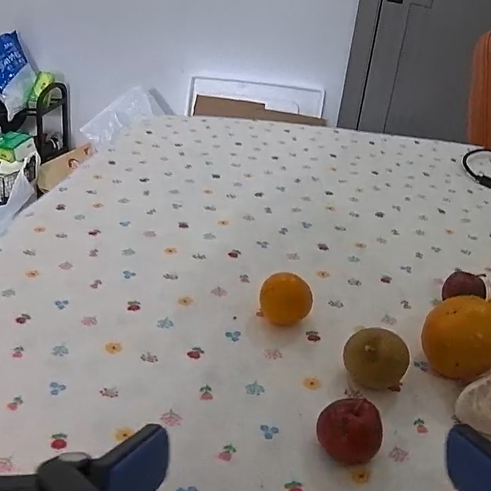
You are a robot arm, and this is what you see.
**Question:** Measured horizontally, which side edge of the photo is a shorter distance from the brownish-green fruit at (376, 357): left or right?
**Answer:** right

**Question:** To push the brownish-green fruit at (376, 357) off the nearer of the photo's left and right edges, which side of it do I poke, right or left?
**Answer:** left

